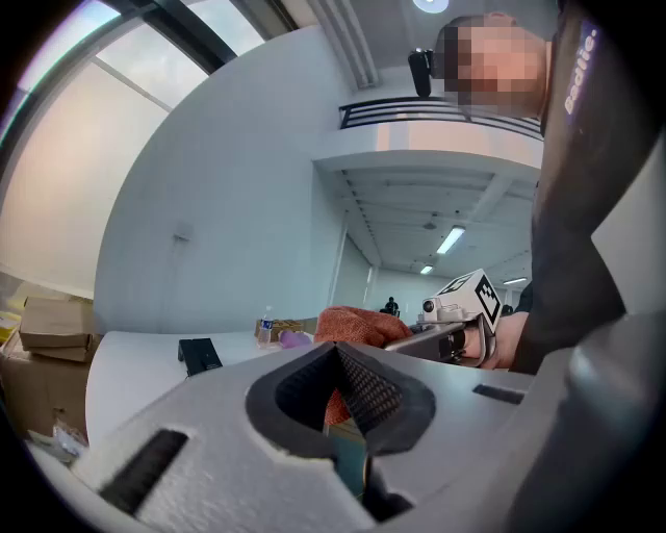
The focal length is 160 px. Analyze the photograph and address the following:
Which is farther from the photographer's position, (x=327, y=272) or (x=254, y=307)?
(x=327, y=272)

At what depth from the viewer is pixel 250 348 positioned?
2.209 ft

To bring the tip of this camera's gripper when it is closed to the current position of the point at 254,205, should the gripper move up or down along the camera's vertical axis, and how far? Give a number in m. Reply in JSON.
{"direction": "up", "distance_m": 0.463}

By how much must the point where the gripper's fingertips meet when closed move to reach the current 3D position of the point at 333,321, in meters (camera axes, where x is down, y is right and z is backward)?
(0.002, -0.009, -0.041)

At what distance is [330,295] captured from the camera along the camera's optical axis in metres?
2.218

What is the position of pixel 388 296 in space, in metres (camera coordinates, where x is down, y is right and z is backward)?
(0.917, 1.629, -4.506)

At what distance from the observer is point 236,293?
36.43 inches

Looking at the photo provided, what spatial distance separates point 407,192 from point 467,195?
2.642 feet

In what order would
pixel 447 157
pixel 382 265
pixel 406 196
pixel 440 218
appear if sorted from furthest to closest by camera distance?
pixel 382 265, pixel 440 218, pixel 406 196, pixel 447 157

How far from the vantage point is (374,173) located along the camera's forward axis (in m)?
1.773

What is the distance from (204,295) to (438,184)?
2.480m

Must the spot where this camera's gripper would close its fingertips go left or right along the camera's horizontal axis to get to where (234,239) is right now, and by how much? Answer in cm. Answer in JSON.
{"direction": "left", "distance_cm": 62.5}

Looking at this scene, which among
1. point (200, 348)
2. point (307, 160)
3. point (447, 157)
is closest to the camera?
point (200, 348)

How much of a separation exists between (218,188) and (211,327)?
2.658 feet

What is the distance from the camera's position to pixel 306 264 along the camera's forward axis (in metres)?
1.638

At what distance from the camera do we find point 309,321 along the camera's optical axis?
1.807 metres

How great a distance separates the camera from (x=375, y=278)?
185.00 inches

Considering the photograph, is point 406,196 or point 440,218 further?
point 440,218

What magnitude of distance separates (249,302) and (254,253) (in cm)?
35.0

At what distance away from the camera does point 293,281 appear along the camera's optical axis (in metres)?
1.470

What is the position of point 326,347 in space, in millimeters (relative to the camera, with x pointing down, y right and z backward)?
(56, -5, -100)

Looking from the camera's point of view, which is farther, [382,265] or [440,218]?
[382,265]

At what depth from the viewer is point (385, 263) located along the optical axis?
4707mm

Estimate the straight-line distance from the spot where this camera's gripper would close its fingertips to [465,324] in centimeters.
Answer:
16.0

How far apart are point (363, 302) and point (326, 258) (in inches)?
120.37

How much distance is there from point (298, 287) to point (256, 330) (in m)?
0.747

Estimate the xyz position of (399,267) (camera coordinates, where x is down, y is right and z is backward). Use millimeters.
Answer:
(44, 1948, -4514)
